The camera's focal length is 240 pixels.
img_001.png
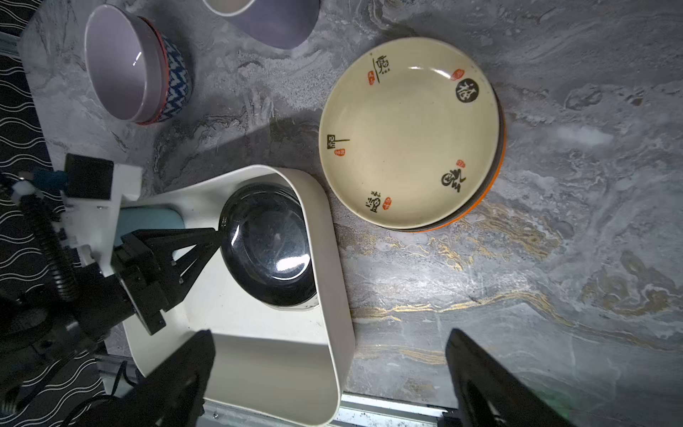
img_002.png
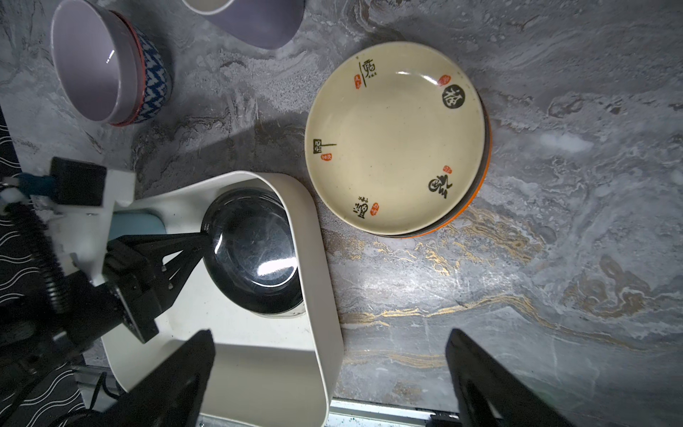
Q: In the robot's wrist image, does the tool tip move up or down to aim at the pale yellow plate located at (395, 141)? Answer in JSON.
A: {"result": "up"}
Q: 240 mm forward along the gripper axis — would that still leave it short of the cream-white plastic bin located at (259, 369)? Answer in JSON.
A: {"result": false}
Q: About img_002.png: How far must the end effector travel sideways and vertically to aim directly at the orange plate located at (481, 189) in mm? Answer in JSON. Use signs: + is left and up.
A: {"left_mm": -140, "up_mm": 4}
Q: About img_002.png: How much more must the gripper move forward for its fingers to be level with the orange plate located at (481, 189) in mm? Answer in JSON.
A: {"result_mm": 137}
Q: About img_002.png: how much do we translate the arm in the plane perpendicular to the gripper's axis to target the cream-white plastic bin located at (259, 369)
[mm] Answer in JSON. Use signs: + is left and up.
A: {"left_mm": 94, "up_mm": -244}
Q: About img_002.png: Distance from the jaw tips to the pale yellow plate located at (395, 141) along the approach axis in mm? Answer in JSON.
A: {"result_mm": 165}
